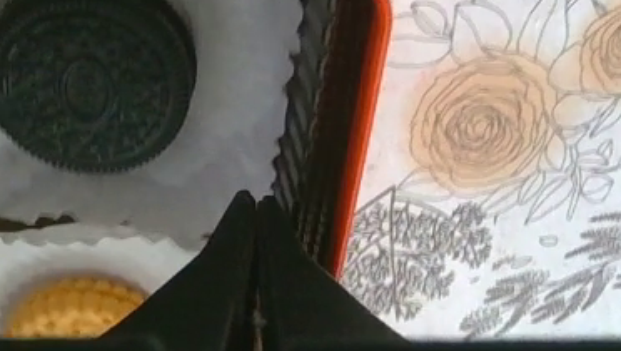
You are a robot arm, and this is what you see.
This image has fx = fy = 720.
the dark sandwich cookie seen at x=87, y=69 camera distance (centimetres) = 15.4
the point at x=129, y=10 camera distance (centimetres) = 14.9
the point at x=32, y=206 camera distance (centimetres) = 18.0
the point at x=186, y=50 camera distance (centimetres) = 15.6
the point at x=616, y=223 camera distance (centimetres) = 21.5
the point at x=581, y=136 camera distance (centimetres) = 19.7
